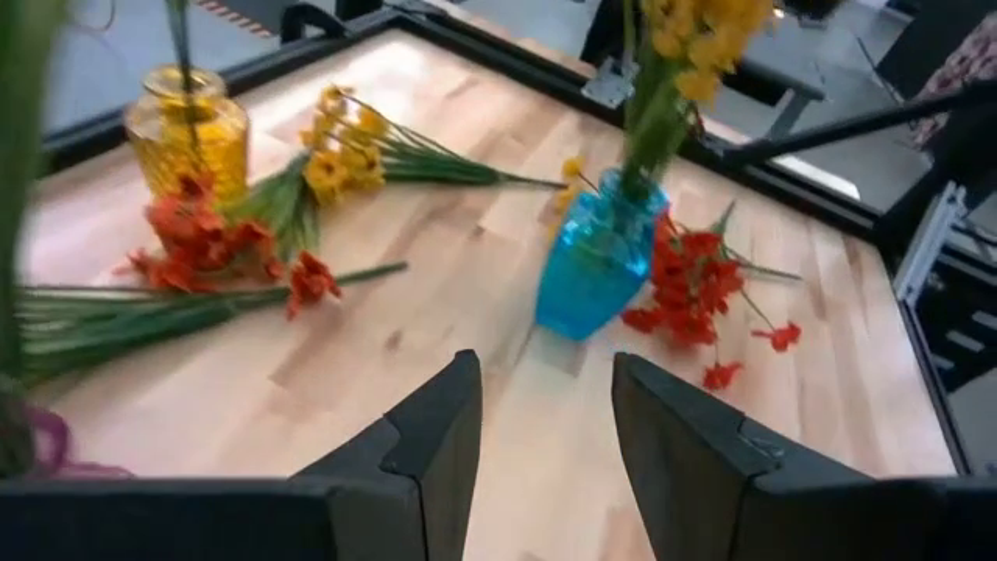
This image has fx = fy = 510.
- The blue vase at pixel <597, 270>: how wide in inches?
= 2.6
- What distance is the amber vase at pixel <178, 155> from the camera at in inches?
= 12.7
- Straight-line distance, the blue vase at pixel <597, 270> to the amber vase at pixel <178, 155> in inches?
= 11.1
